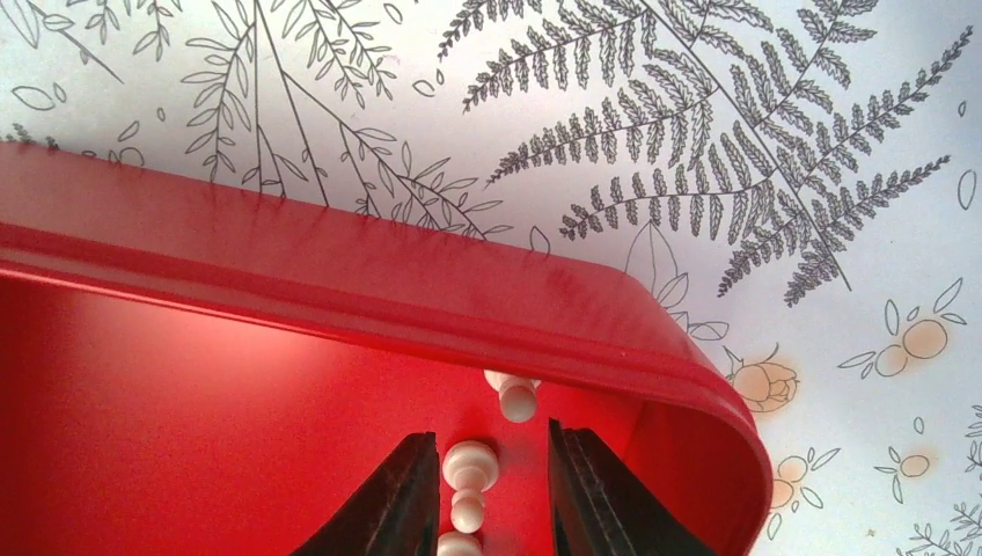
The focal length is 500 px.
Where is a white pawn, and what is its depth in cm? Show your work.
Location: (471, 469)
Opposite edges: (465, 441), (480, 525)
Size in pixels = √((480 - 465)² + (525 - 441)²) = 85 px
True size ≈ 2.2 cm
Distance from the camera = focal length × true size / size in pixels = 500 × 2.2 / 85 = 12.9 cm
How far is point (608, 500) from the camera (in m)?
0.065
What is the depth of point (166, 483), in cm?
14.5
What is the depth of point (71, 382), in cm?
13.3
